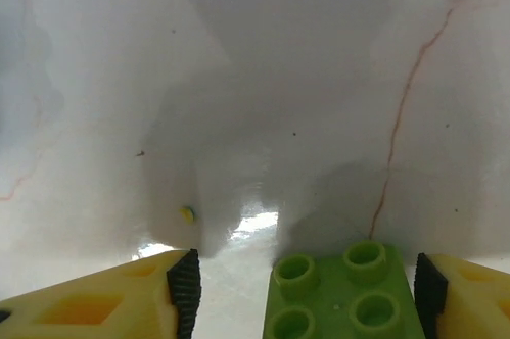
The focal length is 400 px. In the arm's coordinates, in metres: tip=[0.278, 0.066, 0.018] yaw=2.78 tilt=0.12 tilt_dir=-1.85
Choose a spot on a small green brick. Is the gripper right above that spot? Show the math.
Small green brick: at (341, 313)
Going straight down, the gripper lands at: (308, 271)
Error right in the image ≈ 0.006 m
Error up in the image ≈ 0.000 m
Image right, in the arm's axes = (cos(yaw), sin(yaw)) = (cos(2.78), sin(2.78)) = (-0.935, 0.354)
Image up, in the arm's axes = (-sin(yaw), cos(yaw)) = (-0.354, -0.935)
Move = error right × image right + error up × image up = 0.006 × (-0.935, 0.354) + 0.000 × (-0.354, -0.935) = (-0.006, 0.002) m
Goal = tip + move = (0.278, 0.066) + (-0.006, 0.002) = (0.272, 0.068) m
Length of the move = √((-0.006)² + 0.002²) = 0.006 m
Lined up (within 0.02 m)? 0.006 < 0.02, so yes
